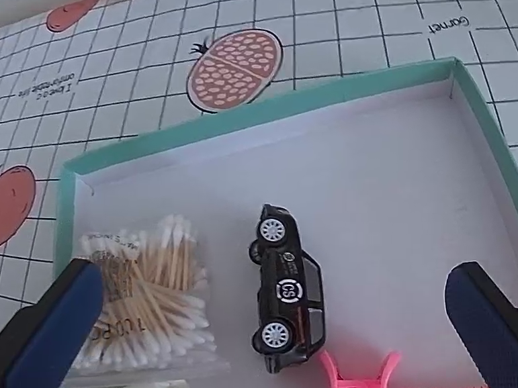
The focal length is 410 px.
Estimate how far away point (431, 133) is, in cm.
20.5
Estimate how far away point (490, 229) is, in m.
0.173
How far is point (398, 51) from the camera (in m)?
0.241
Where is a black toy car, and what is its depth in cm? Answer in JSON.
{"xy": [291, 333], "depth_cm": 14.6}
